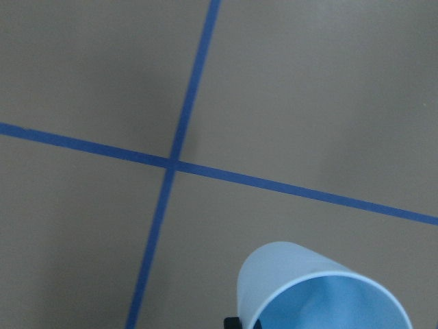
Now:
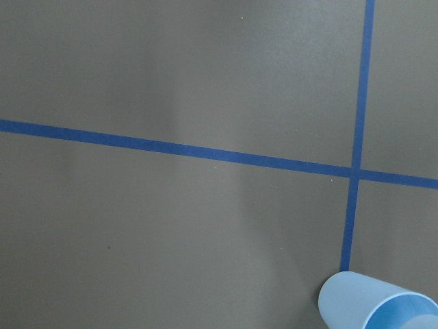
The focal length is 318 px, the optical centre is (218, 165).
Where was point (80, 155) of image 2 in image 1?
[297, 206]
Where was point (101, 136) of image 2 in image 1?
[314, 192]
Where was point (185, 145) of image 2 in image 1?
[370, 203]
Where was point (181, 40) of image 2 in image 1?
[380, 120]
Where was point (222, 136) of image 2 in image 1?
[395, 197]
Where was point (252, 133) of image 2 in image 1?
[415, 196]
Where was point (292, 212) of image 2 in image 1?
[430, 256]
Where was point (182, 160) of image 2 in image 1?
[365, 214]
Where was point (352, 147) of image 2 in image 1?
out of view
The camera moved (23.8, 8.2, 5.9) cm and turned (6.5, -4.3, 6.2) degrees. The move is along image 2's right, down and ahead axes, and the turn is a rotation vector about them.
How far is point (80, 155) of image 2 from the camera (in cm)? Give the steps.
In image 1: (297, 206)
Lens distortion: small
With the camera's turn undone = (297, 206) rotated by (-6.5, 4.3, -6.2) degrees = (331, 234)
Shift in x = 331 - 80 = 251 px
Pixels from centre = 331 - 218 = 113 px
Depth = (focal length · move right - pixels from centre · move ahead) / shift = (318 · 23.8 - 113 · 5.9) / 251 = (7568.4 - 666.7) / 251 = 6901.7 / 251 = 27.5 cm
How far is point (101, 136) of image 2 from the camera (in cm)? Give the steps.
In image 1: (314, 192)
Lens distortion: small
With the camera's turn undone = (314, 192) rotated by (-6.5, 4.3, -6.2) degrees = (347, 218)
Shift in x = 347 - 101 = 246 px
Pixels from centre = 347 - 218 = 129 px
Depth = (focal length · move right - pixels from centre · move ahead) / shift = (318 · 23.8 - 129 · 5.9) / 246 = (7568.4 - 761.1) / 246 = 6807.3 / 246 = 27.7 cm
